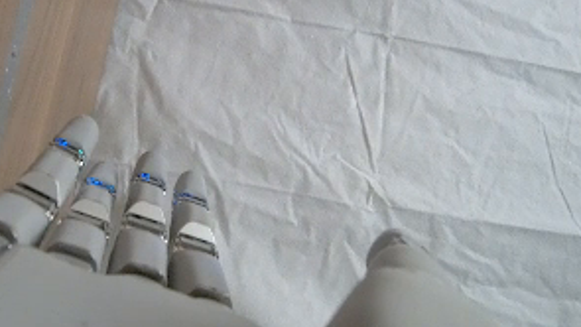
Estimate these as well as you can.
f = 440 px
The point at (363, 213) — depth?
56.3 cm
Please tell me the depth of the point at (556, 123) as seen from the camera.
64.9 cm
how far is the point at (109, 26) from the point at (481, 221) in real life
51.1 cm
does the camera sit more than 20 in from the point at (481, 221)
yes
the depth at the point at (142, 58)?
51.1 cm
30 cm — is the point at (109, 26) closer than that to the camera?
no
